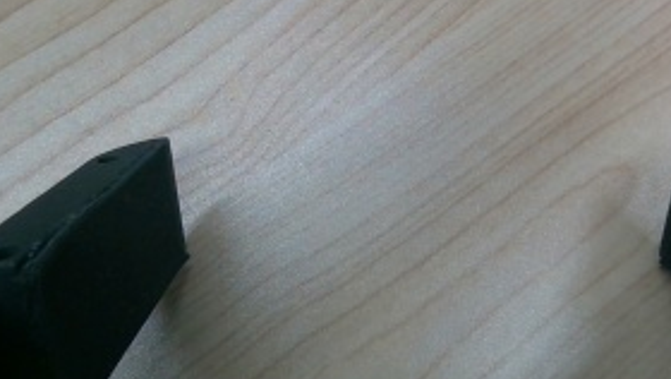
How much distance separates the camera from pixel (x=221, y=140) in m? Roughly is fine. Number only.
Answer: 0.11
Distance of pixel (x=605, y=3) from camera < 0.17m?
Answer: Yes
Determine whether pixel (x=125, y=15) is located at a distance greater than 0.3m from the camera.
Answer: No
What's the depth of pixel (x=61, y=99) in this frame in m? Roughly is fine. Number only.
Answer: 0.12
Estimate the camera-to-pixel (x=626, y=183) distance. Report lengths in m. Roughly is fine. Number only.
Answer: 0.10
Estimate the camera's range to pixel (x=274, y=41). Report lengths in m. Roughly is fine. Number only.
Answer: 0.12
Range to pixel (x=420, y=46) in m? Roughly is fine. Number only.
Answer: 0.11
